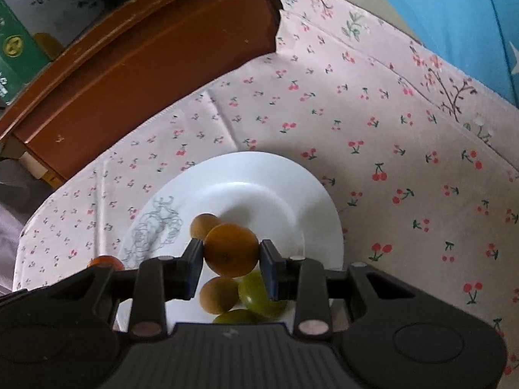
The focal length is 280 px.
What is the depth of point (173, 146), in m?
0.339
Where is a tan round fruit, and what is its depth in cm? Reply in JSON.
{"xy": [198, 224], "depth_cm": 21.7}
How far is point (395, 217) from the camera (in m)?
0.173
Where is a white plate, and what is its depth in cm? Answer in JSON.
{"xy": [266, 193], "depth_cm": 23.3}
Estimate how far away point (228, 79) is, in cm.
36.5
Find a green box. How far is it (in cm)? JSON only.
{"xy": [16, 9], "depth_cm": 23.0}
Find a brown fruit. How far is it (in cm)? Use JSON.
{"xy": [230, 246], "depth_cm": 13.7}
